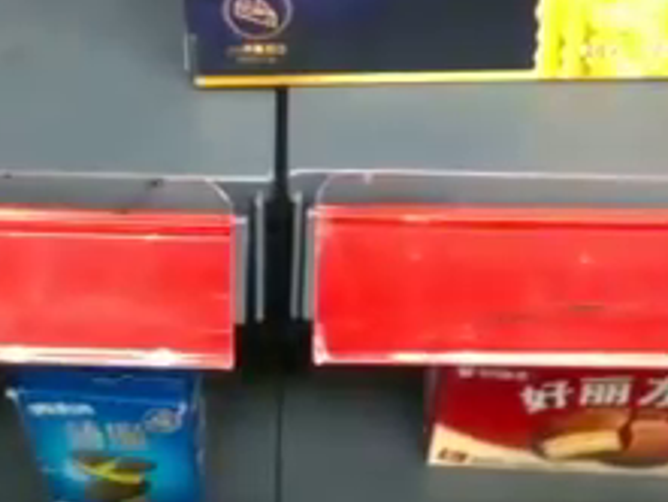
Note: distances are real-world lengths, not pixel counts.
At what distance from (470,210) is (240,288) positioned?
61 mm

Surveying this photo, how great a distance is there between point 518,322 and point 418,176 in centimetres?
4.6

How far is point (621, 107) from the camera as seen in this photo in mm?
273

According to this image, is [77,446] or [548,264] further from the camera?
[77,446]

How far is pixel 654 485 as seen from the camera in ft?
2.18

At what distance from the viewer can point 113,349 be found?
260 millimetres

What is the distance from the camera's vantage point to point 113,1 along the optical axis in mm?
291

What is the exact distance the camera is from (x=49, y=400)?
55.7 cm

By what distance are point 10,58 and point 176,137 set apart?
5.6 centimetres

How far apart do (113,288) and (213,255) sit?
0.03 metres

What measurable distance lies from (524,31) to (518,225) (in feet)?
0.18

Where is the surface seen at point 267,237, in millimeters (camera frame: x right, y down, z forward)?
(-18, -3, 255)

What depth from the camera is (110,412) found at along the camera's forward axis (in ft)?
1.83

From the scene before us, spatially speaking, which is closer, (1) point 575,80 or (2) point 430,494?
(1) point 575,80

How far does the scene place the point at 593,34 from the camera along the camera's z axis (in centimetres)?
27.0

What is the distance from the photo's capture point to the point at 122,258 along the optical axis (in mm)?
249

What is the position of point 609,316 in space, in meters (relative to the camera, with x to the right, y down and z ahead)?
(0.070, 0.017, 0.260)

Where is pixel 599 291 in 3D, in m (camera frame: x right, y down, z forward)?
(0.067, 0.011, 0.257)

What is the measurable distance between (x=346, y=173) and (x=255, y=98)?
0.123 ft

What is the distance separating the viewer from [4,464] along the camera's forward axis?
657mm
